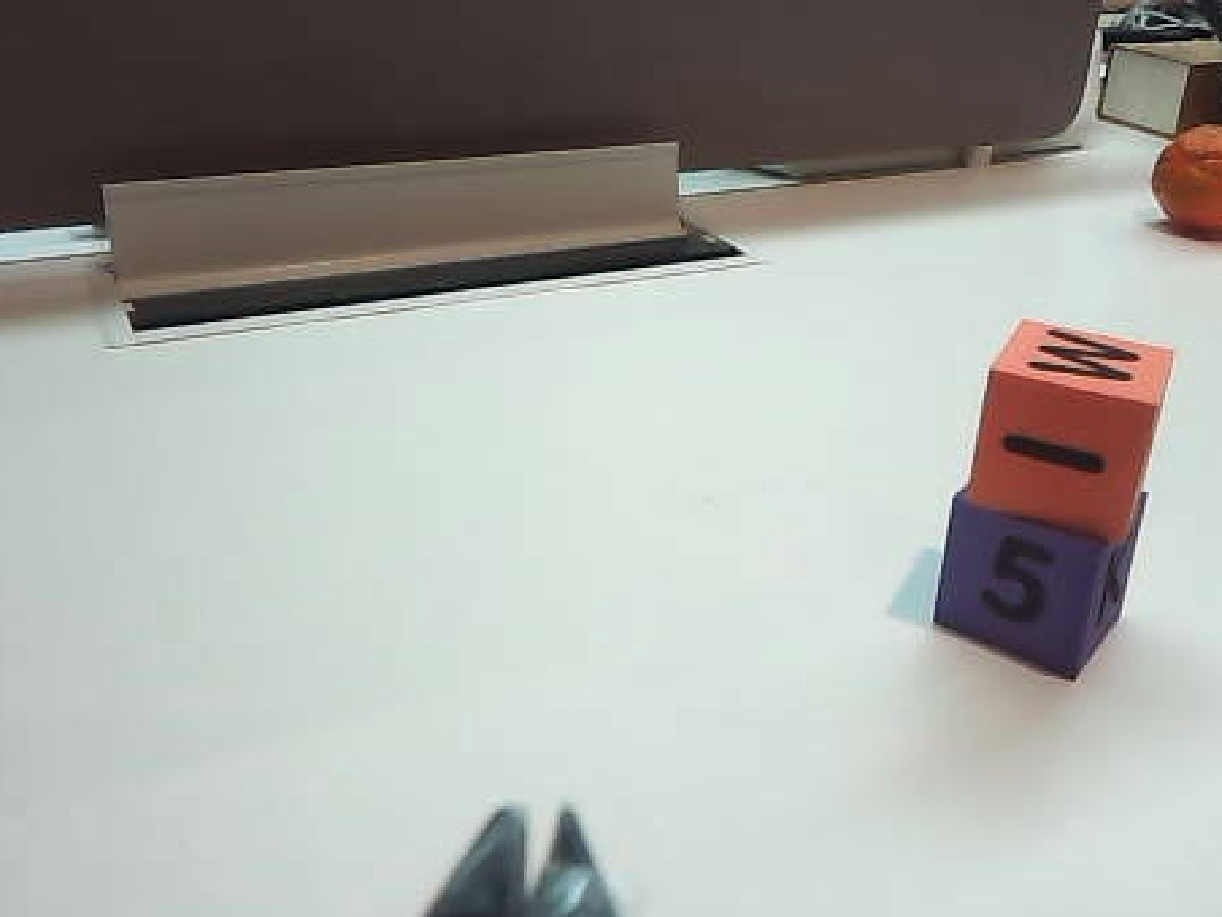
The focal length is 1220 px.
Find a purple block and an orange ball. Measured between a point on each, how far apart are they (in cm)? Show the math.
Purple block: pixel (1031, 591), depth ≈ 40.7 cm
Orange ball: pixel (1212, 179), depth ≈ 85.3 cm
Difference across the image ≈ 33.0 cm
Depth difference = 85.3 - 40.7 = 44.6 cm
Distance = √(difference across the image² + depth difference²) = √(33.0² + 44.6²) = 55.5 cm
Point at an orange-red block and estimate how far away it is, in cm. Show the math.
Pixel: (1074, 396)
Opposite edges: (1043, 522), (1089, 332)
Span in the image = √((1089 - 1043)² + (522 - 332)²) = 195 px
Physical span ≈ 6.6 cm
Distance = focal length × physical span / span in the image = 1220 × 6.6 / 195 = 41.3 cm
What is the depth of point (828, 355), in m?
0.653
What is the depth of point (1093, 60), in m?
1.141
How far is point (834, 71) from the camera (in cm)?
92.2
